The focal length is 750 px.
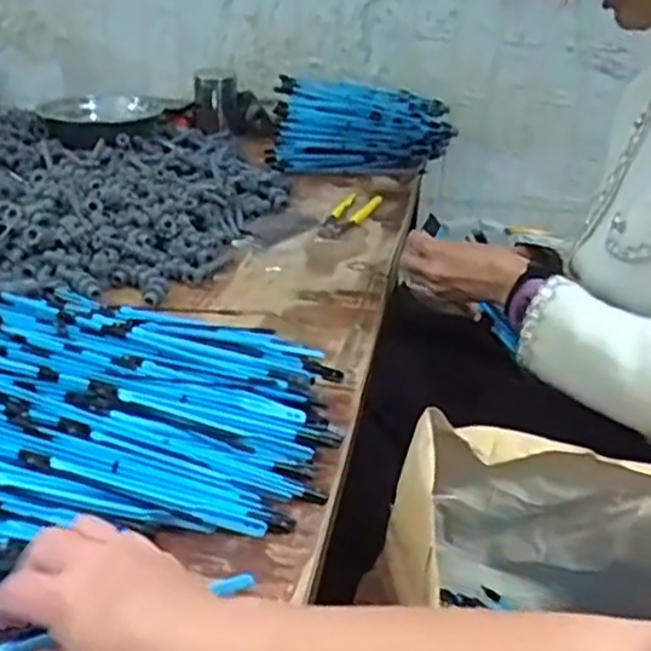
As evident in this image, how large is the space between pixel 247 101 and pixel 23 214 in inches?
30.60

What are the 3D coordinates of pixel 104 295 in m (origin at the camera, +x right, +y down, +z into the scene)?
(-0.243, -0.033, 0.827)

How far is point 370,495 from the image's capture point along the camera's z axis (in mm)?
961

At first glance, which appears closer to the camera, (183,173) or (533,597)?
(533,597)

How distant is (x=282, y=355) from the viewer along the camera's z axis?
61.5 centimetres

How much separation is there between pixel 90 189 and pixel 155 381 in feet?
1.696

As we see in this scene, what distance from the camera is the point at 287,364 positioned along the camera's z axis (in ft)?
2.003

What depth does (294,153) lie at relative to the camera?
1377mm

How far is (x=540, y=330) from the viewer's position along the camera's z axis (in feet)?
2.393

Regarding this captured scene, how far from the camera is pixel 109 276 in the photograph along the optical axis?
0.855 metres

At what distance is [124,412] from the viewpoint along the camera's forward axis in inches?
21.14

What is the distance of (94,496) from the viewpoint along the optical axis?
1.598 ft

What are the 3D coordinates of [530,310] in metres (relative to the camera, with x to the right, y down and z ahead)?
(0.200, -0.015, 0.732)

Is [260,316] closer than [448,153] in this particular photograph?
Yes

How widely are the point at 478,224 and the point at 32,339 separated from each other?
1.182m

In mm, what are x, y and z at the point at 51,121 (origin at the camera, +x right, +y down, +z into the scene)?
(-480, -357, 1315)

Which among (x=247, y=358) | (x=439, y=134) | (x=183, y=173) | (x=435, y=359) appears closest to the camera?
(x=247, y=358)

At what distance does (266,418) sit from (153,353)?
107mm

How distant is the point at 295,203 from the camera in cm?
117.8

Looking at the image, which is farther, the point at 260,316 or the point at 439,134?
the point at 439,134

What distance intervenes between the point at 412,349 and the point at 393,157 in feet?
1.892

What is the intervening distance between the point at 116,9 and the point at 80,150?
63.0 centimetres

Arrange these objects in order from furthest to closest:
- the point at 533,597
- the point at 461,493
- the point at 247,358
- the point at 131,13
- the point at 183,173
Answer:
the point at 131,13, the point at 183,173, the point at 533,597, the point at 461,493, the point at 247,358
